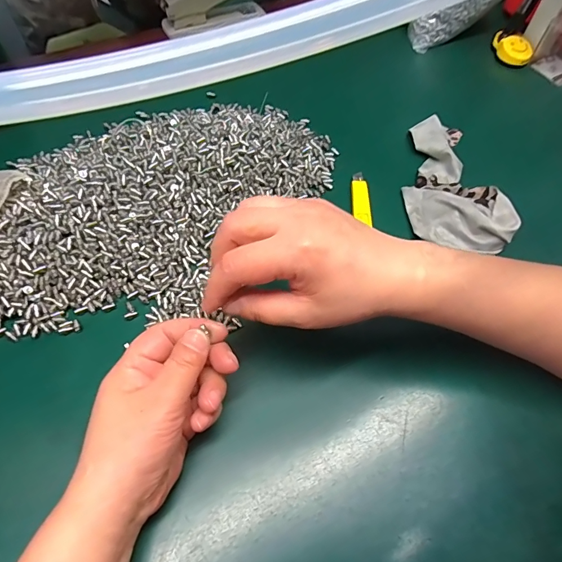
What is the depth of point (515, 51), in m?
0.512
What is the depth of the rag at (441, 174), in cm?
39.6
